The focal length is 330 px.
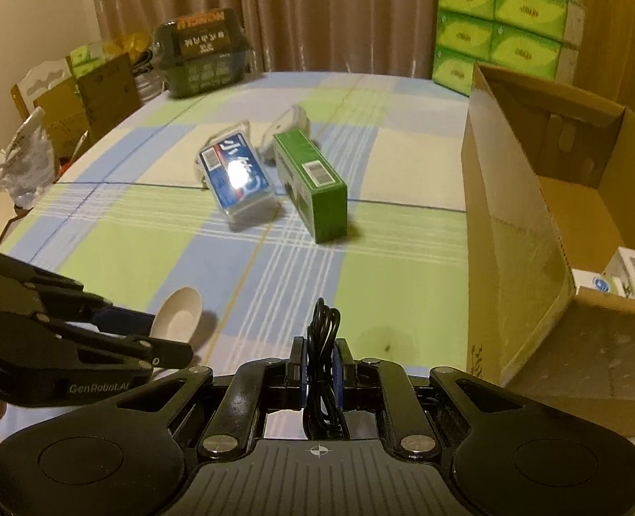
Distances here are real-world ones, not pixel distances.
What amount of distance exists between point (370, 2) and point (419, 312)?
1.434 m

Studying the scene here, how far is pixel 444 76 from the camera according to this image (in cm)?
56.8

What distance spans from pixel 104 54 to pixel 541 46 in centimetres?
153.8

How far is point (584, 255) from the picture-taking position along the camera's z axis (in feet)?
0.860

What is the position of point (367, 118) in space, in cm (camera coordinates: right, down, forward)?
(7.4, -20.8, 47.2)

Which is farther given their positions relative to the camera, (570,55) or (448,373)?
(570,55)

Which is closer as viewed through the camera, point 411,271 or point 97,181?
point 411,271

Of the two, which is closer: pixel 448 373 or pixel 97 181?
pixel 448 373

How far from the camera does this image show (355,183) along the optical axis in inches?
13.89

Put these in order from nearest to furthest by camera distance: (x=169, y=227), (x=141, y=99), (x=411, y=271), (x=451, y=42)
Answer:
(x=411, y=271) → (x=169, y=227) → (x=451, y=42) → (x=141, y=99)

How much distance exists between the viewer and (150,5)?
1.215m

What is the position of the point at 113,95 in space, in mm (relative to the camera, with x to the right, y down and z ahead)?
(-807, -651, 1055)

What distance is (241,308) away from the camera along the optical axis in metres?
0.248

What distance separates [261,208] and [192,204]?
3.48 inches

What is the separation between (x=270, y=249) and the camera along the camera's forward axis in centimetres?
29.1

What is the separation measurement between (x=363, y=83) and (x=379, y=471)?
67.1 centimetres

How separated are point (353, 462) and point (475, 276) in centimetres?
20.9

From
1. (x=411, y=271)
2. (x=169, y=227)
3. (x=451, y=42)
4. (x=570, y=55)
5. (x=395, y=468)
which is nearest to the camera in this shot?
(x=395, y=468)

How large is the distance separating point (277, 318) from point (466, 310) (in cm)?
14.0

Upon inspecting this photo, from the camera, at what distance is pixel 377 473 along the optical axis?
0.160 feet

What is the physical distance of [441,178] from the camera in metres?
0.355

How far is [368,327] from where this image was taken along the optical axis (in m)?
0.231

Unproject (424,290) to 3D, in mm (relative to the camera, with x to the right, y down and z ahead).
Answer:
(82, 25, 250)
